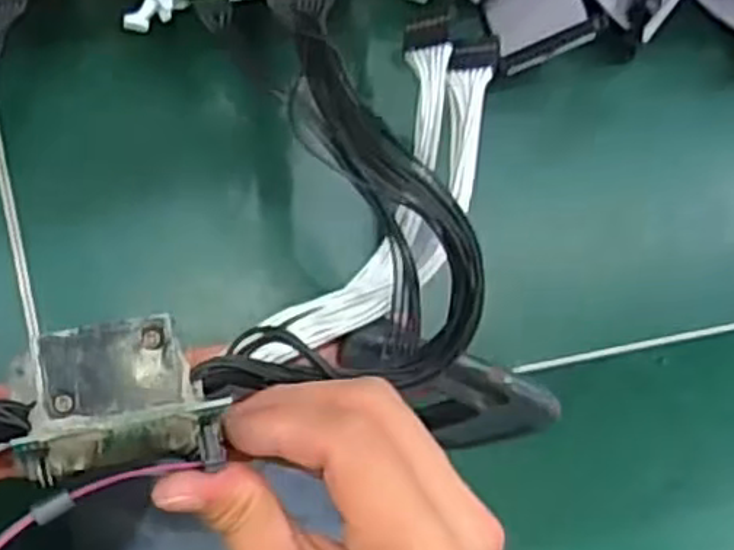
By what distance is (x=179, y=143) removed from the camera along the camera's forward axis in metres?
0.36

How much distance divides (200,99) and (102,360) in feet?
0.48

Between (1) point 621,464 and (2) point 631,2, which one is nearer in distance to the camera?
(2) point 631,2

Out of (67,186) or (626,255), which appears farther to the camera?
(626,255)

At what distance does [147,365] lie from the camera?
0.25 meters

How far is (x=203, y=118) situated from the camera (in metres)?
0.36

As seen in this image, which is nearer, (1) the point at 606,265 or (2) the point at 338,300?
(2) the point at 338,300

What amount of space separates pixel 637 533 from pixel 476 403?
91.7 cm

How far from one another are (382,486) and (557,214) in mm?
182

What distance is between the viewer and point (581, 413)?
48.34 inches

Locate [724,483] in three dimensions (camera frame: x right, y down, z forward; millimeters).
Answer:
(451, 276, 1259)

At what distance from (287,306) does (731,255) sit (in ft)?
0.61

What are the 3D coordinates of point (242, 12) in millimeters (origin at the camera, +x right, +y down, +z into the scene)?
(-49, -98, 365)

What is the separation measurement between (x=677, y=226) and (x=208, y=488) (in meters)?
0.24

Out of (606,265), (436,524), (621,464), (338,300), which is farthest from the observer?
(621,464)

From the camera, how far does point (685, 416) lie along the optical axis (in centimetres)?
126.2

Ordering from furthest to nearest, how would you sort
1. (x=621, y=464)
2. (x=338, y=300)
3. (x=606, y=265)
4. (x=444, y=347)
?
(x=621, y=464), (x=606, y=265), (x=338, y=300), (x=444, y=347)

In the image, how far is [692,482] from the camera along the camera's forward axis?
123.7cm

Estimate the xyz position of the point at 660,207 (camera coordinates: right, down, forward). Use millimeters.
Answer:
(116, -24, 413)

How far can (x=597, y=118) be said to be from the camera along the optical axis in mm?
414

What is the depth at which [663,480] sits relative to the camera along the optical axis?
1.22 m

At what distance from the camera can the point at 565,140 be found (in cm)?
40.9

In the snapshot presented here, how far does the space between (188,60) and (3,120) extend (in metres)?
0.07
